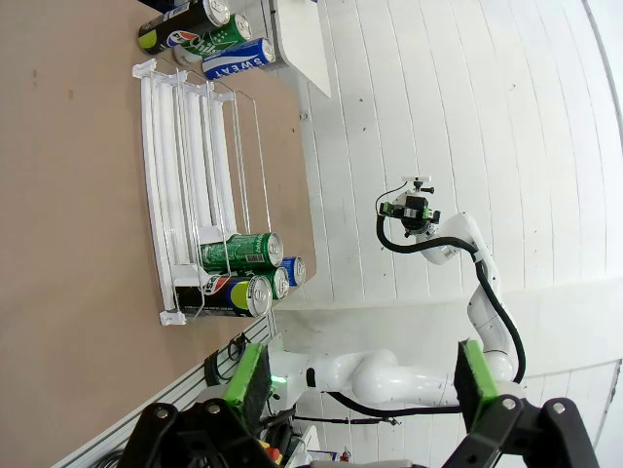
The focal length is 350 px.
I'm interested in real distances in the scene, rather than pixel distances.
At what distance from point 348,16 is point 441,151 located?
0.941m

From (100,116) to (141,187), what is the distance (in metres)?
0.116

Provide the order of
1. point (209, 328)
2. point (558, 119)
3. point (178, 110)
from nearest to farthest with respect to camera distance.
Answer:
point (178, 110)
point (209, 328)
point (558, 119)

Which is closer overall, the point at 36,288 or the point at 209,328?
the point at 36,288

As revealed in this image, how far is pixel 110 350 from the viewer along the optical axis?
14.54 inches

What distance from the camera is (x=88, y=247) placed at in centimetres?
35.6

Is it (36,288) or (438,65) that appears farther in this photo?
(438,65)

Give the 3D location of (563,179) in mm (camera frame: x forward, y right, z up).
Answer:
(1502, 1322, 308)

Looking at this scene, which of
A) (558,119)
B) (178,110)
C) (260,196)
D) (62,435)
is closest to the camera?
(62,435)

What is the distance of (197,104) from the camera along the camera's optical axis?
1.839 ft

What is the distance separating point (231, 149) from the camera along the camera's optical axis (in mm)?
675

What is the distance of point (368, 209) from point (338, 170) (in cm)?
27.7

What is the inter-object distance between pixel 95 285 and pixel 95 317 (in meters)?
0.038

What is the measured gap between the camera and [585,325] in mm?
1539

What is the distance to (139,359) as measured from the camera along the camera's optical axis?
1.358 feet

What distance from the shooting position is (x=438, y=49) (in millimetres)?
1611

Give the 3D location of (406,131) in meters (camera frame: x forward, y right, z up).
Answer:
(1.773, 0.507, 0.570)

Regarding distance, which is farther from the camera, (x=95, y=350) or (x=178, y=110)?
(x=178, y=110)

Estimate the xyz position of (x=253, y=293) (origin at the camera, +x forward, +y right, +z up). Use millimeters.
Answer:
(438, -72, -70)

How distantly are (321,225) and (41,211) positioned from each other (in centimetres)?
177.3

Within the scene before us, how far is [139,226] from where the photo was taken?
440 millimetres

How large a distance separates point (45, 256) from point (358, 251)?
1.752 meters

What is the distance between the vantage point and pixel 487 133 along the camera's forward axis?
5.303 feet
